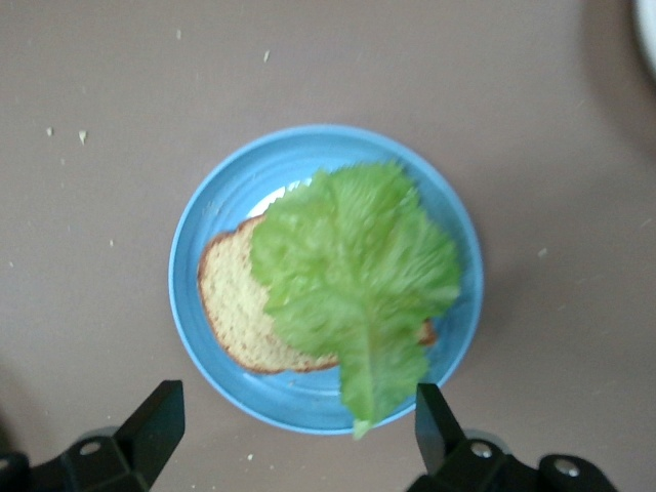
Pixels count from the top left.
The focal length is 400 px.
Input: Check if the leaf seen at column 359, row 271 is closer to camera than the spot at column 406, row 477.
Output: Yes.
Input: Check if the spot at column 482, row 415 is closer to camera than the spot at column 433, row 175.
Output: No.
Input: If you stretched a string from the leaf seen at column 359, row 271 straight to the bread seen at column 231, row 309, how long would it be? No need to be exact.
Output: Approximately 90 mm.
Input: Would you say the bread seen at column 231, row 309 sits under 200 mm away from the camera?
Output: No.
